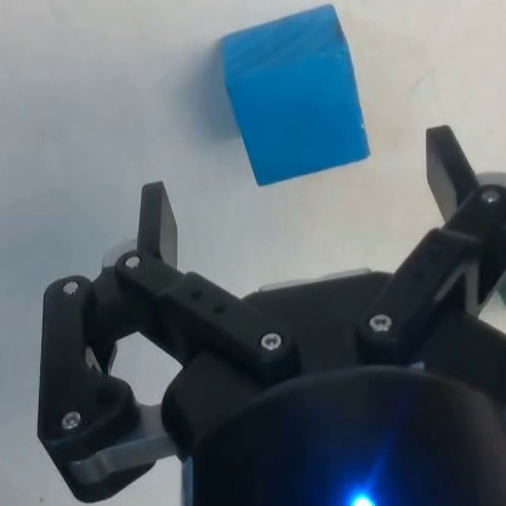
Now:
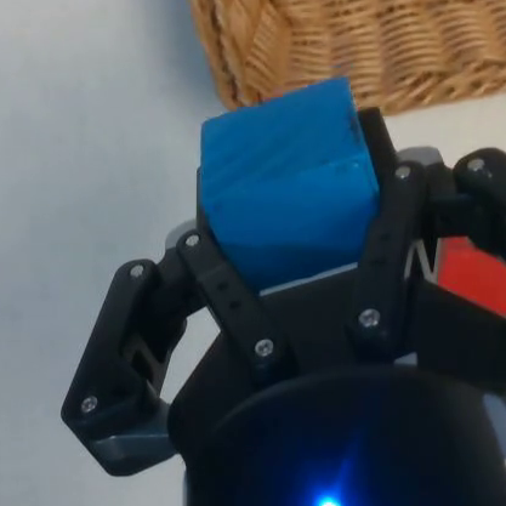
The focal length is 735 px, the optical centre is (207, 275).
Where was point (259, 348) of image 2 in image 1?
moved
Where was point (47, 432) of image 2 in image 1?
[35, 268]
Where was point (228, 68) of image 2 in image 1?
out of view
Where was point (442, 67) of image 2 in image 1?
out of view
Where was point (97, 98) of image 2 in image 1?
out of view
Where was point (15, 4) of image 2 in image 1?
out of view
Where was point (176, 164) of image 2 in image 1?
out of view
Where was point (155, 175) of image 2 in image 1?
out of view
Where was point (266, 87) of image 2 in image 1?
out of view
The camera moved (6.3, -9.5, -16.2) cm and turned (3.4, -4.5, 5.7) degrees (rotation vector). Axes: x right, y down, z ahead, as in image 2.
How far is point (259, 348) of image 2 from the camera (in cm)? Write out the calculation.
Match in image 1: it moved, so can't triangulate
Depth by eye ≈ 14.2 cm
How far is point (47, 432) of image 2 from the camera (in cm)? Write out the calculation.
Match in image 1: (35, 268)
Lens distortion: small
With the camera's turn undone = (35, 268) rotated by (-3.4, 4.5, -5.7) degrees = (97, 325)
Disparity in y = 325 − 432 = -107 px
Pixels from centre = 325 − 275 = 50 px
Depth = (focal length × move down − pixels from centre × move ahead) / disparity = (735 × (-9.5) − 50 × (-16.2)) / (-107) = (-6982.5 − (-810)) / (-107) = -6172.5 / (-107) = 57.7 cm
